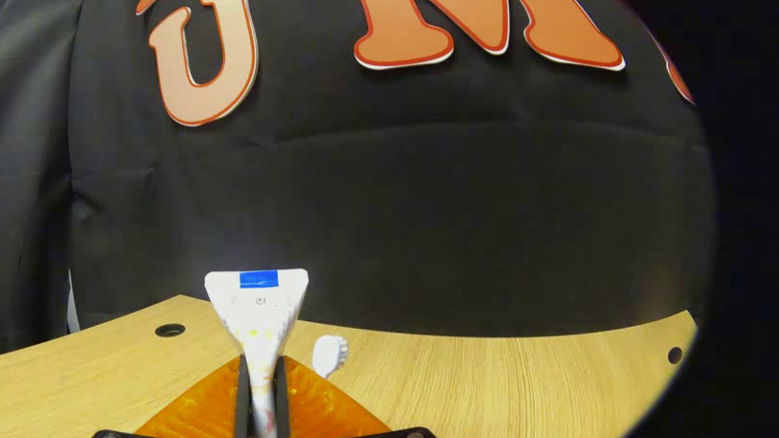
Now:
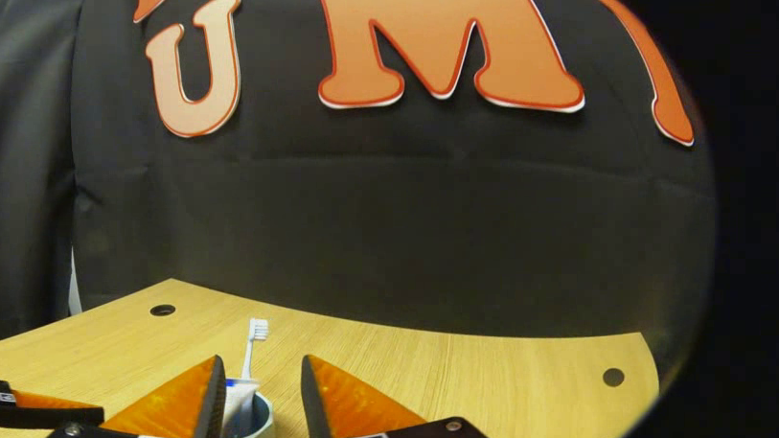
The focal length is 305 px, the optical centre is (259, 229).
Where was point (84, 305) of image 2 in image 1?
[82, 323]
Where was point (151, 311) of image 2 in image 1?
[157, 331]
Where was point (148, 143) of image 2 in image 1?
[152, 140]
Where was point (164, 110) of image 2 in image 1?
[169, 99]
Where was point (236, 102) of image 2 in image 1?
[253, 77]
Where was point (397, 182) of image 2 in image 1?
[457, 154]
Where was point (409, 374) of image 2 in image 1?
[484, 389]
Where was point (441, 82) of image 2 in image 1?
[492, 38]
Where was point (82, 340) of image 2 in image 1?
[75, 363]
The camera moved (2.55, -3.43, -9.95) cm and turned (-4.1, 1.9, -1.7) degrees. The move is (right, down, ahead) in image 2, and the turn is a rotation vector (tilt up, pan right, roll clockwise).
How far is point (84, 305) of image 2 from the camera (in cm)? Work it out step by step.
In image 1: (82, 323)
Lens distortion: too large to triangulate
Estimated depth ≈ 74.1 cm
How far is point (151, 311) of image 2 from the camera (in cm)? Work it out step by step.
In image 1: (157, 331)
Lens distortion: too large to triangulate
Estimated depth ≈ 57.2 cm
